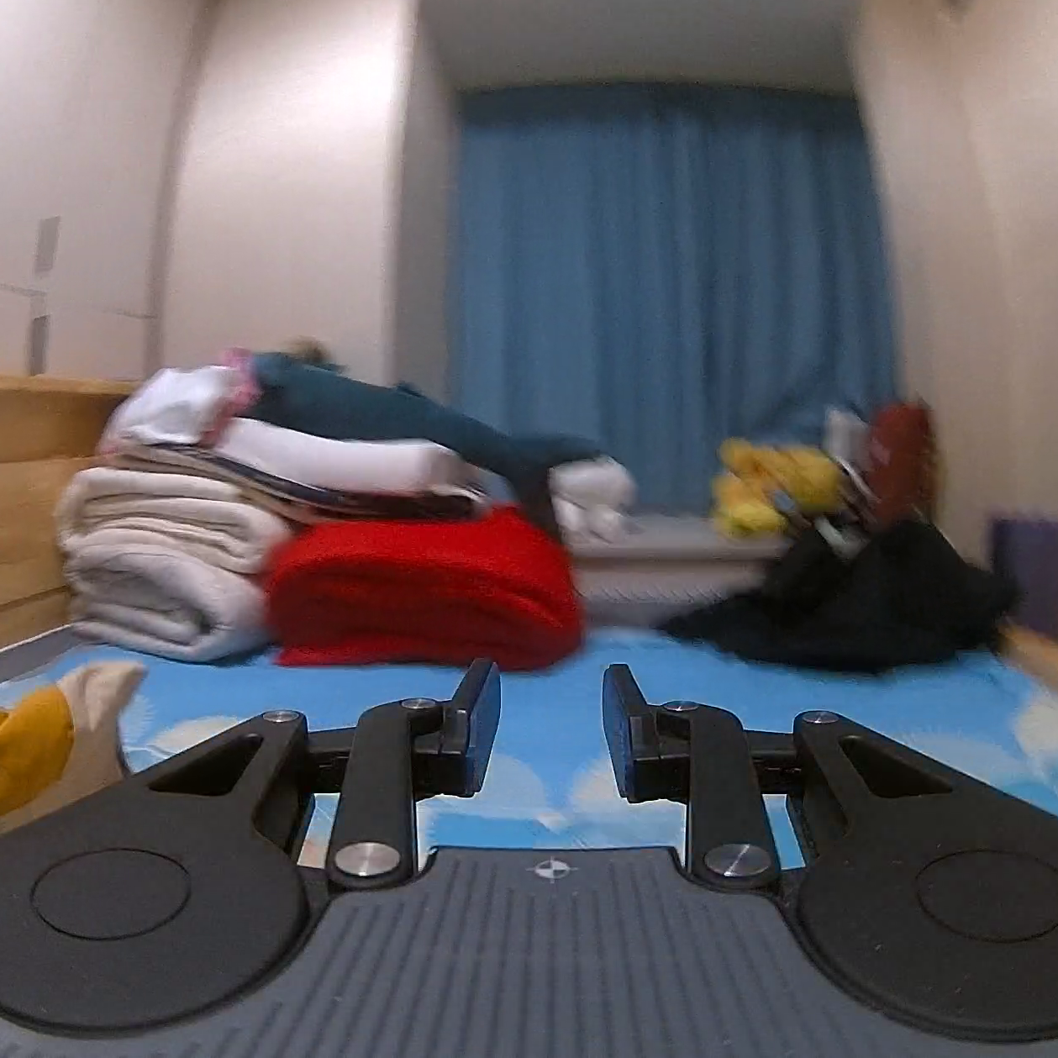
Where in the image can you see a blue curtain? Answer: (x=668, y=285)
